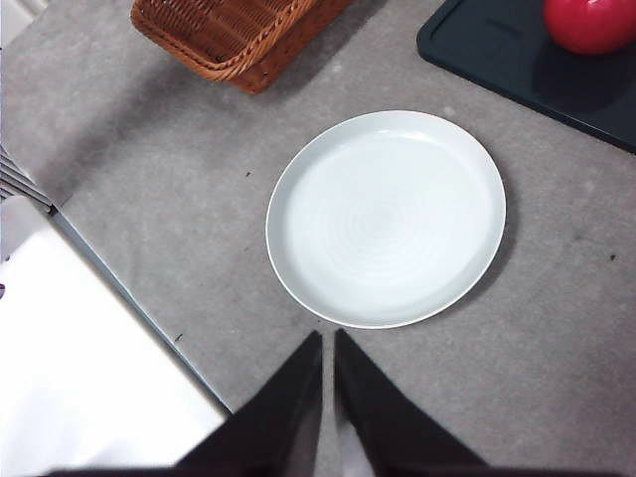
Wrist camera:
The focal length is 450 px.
Input: Grasp planning: width of the white plate at x=388, y=209? Tell me briefly.
Output: Around 0.184 m across.
Input: Give me the depth of the basket. Tell me briefly.
Output: Somewhere near 0.509 m.
